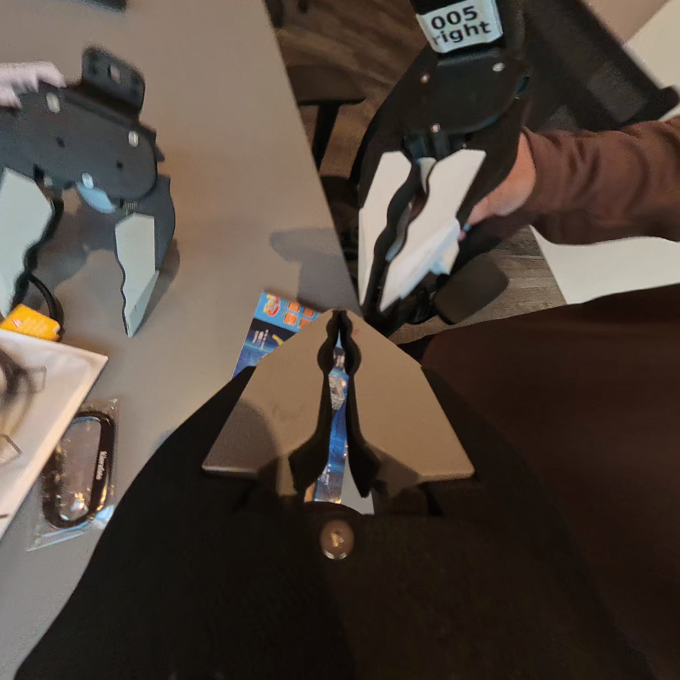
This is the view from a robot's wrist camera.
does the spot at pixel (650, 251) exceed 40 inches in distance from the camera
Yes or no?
yes

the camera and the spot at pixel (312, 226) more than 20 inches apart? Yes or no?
no

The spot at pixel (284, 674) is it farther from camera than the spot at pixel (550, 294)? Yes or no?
no

